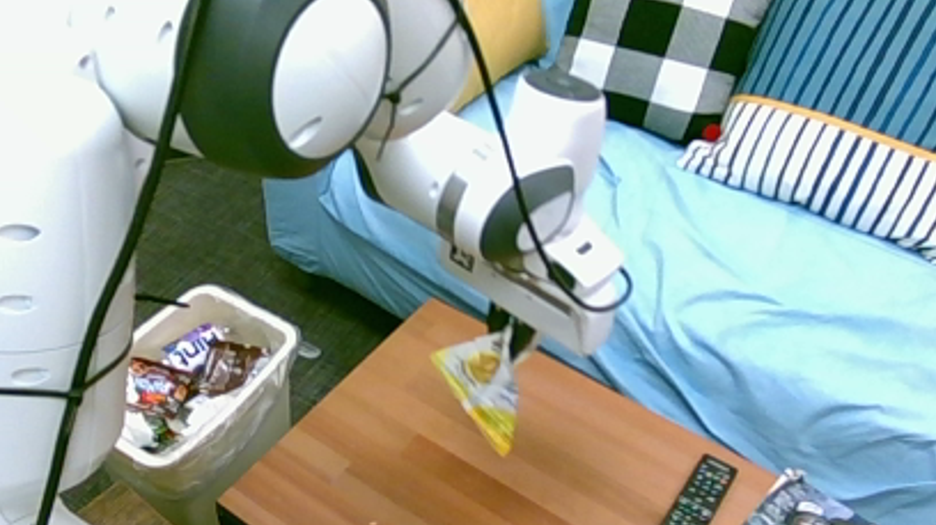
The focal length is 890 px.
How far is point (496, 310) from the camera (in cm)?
94.5
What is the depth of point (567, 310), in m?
0.859
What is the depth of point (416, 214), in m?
0.764
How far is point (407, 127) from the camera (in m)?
0.543
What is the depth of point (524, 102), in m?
0.738
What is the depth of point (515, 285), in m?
0.894
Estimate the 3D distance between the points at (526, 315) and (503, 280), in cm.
4.2
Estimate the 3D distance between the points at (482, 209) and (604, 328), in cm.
21.9
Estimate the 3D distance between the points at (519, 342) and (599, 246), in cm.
15.1
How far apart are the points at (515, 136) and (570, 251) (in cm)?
14.3
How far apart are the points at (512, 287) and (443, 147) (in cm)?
21.0
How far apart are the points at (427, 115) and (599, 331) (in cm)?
38.9
